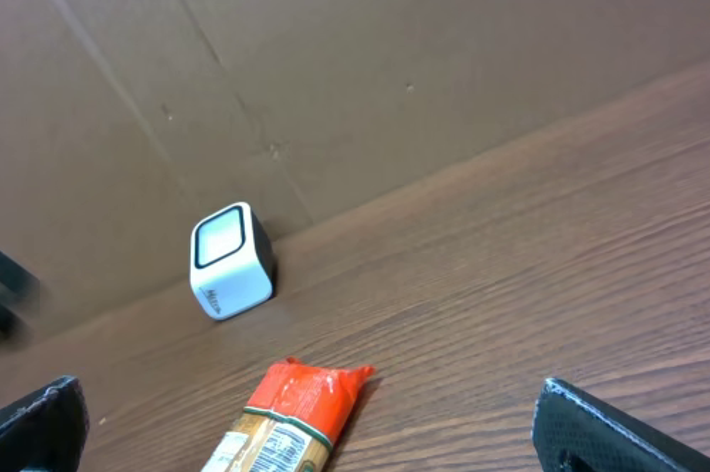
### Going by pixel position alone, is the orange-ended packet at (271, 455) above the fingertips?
no

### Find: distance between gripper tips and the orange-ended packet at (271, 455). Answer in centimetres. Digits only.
22.7

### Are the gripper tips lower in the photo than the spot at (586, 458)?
no

